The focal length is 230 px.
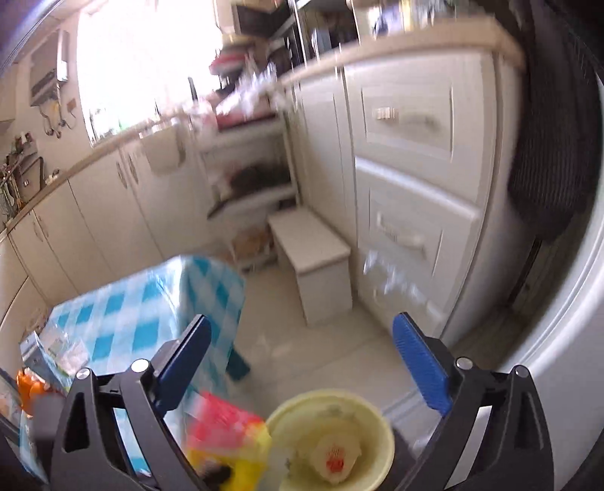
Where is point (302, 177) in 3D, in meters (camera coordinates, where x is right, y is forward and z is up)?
(0.002, 0.885, 0.301)

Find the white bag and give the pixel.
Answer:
[334,453]

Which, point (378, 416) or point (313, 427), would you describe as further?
point (313, 427)

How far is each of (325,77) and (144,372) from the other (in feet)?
2.060

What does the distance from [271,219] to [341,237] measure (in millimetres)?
304

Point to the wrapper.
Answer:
(223, 427)

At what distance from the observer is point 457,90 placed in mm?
191

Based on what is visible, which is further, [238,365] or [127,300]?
[238,365]

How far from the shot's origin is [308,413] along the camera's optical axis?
15.71 inches

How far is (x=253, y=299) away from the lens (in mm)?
923

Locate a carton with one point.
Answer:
(44, 360)

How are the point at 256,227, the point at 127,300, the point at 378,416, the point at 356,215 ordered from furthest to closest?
the point at 256,227, the point at 356,215, the point at 127,300, the point at 378,416

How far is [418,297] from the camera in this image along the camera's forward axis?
43.6 centimetres

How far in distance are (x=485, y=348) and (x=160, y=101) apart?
2.166m

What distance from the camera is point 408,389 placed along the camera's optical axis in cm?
52.9

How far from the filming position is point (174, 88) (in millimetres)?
1118

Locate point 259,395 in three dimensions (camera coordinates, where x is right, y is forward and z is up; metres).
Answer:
(-0.124, 0.589, -0.420)

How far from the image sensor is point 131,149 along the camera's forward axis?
77.4 cm

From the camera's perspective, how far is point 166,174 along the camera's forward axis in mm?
908

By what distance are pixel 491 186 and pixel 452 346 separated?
22.94 inches
